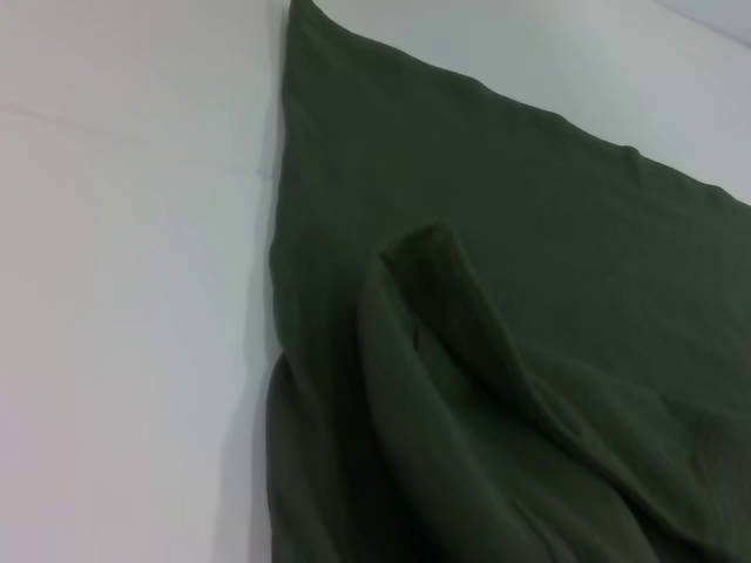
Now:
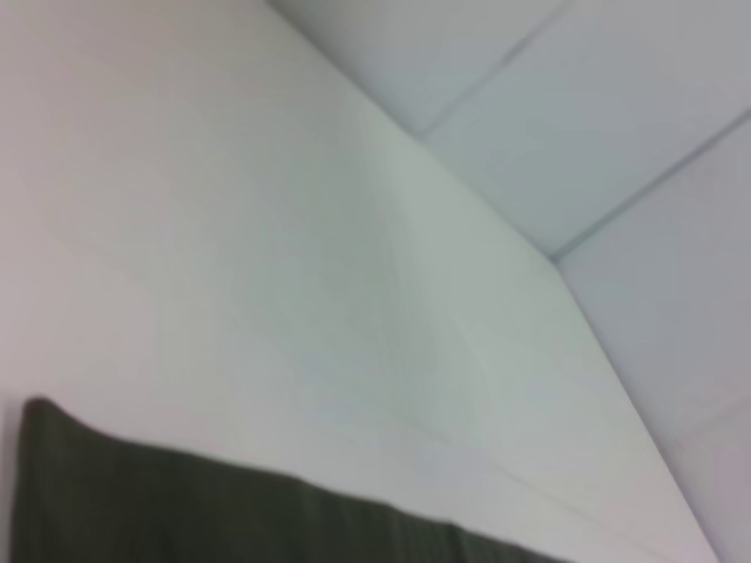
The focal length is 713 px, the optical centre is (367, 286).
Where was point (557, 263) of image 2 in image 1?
out of view
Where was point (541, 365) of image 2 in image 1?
out of view
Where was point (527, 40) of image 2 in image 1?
out of view
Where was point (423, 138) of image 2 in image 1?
out of view
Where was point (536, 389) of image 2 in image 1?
out of view
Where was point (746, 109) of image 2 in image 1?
out of view
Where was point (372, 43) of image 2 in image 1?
out of view
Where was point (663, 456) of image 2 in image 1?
out of view
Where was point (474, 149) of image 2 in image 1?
out of view
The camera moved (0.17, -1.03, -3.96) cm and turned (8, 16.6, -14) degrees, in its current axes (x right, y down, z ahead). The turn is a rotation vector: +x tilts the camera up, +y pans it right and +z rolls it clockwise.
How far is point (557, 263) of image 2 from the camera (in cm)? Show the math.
Same point in image 1: out of view, so can't triangulate
Estimated depth ≈ 120.5 cm
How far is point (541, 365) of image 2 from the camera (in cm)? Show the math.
Same point in image 1: out of view, so can't triangulate
Estimated depth ≈ 78.6 cm
